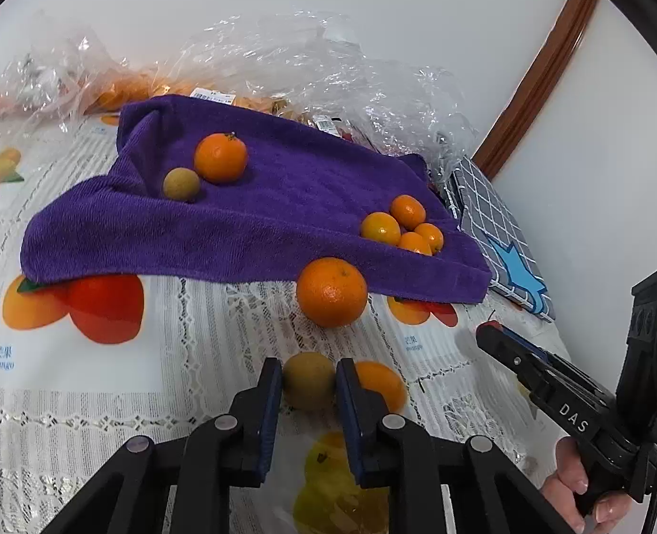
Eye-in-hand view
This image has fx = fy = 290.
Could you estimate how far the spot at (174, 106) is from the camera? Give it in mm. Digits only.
235

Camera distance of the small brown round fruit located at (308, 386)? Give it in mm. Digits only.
113

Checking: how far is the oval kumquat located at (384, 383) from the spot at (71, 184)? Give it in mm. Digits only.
244

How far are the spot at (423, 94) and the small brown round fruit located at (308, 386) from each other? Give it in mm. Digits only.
405

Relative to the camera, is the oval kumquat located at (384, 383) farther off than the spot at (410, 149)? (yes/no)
no

